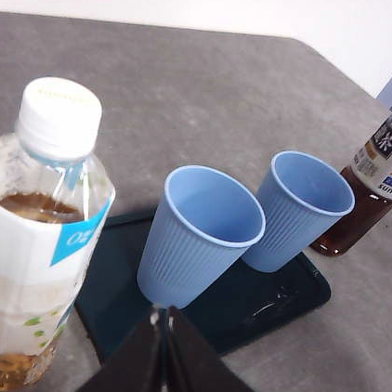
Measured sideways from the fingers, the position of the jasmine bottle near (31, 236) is 5.6cm to the left.
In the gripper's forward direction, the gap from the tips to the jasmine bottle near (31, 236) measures 5.5cm.
